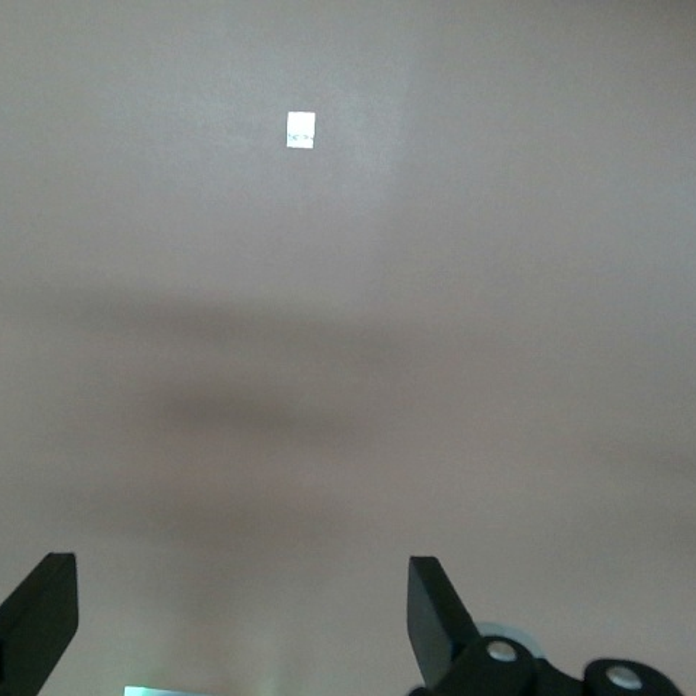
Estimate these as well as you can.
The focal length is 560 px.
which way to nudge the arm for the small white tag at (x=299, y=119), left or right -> right
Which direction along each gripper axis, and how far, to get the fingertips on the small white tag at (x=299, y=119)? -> right by 1.1 in, up by 9.5 in, forward by 14.3 in
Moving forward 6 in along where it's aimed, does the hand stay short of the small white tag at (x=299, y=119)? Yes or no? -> yes
